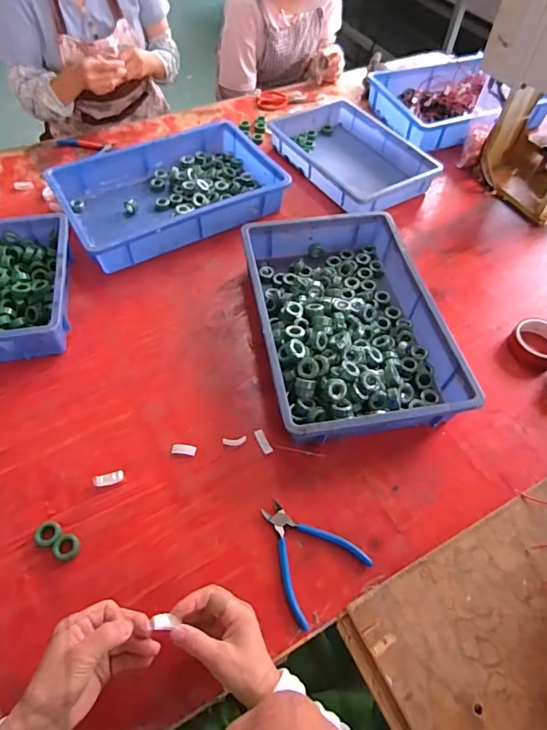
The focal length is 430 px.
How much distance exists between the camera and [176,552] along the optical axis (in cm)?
55.9

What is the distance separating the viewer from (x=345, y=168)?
3.504 ft

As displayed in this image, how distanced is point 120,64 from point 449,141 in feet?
2.692

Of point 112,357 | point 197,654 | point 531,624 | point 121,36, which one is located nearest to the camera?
point 197,654

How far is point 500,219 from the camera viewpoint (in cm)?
98.2

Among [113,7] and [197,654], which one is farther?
[113,7]

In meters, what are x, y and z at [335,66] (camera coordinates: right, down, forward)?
(0.177, -0.857, 1.243)

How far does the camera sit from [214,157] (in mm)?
1019

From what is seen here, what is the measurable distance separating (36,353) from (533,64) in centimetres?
107.5

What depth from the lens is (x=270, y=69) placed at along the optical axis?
1.328m

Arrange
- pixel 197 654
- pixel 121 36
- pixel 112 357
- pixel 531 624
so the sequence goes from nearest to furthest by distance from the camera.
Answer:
pixel 197 654, pixel 531 624, pixel 112 357, pixel 121 36

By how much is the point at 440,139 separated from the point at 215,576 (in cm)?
110.2

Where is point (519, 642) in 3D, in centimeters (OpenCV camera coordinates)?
(29.0, 32.7, 51.0)

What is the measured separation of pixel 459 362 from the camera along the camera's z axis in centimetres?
65.1

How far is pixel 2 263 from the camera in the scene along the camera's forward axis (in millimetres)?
781

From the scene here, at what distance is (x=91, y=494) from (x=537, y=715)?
0.589 m

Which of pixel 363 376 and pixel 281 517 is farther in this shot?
pixel 363 376

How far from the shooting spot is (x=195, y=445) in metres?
0.639

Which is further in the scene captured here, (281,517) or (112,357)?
(112,357)

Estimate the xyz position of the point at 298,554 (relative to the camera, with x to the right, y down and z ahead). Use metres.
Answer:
(0.032, 0.246, 0.561)

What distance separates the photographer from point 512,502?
59.4 cm

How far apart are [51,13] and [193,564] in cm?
128.6

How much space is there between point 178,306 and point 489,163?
813mm
